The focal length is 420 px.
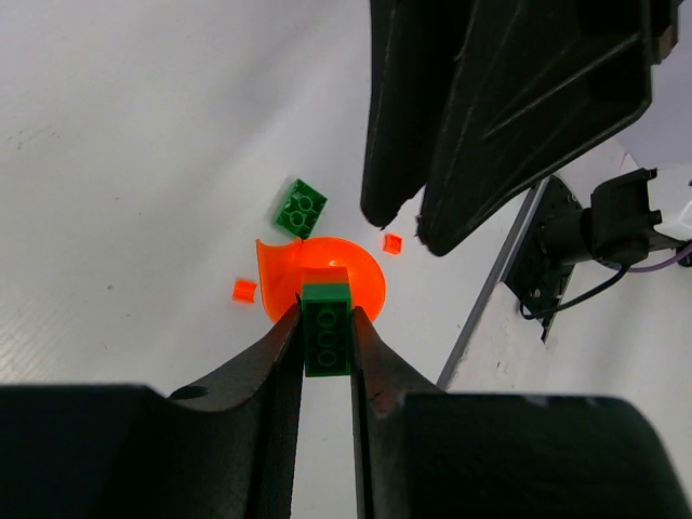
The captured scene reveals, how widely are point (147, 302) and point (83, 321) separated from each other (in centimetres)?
4.1

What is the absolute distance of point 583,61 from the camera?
116 millimetres

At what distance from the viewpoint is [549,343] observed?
53.3 cm

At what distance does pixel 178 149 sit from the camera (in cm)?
33.3

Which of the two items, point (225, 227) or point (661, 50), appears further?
point (225, 227)

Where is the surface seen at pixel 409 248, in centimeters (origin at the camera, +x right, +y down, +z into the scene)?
(6.6, -1.4, 43.5)

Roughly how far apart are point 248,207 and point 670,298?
28.99 inches

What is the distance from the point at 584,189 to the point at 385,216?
1.902 feet

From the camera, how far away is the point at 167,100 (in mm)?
335

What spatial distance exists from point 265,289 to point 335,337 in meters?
0.052

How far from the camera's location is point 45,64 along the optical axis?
0.970 ft

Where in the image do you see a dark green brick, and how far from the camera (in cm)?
[327, 330], 11.6 cm

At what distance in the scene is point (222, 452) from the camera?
0.132 ft

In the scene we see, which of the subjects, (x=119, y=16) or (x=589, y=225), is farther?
(x=589, y=225)

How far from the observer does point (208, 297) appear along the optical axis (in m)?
0.324

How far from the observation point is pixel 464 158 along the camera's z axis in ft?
0.373

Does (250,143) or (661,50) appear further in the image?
(250,143)

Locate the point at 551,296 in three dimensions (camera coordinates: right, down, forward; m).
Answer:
(0.258, 0.043, 0.523)
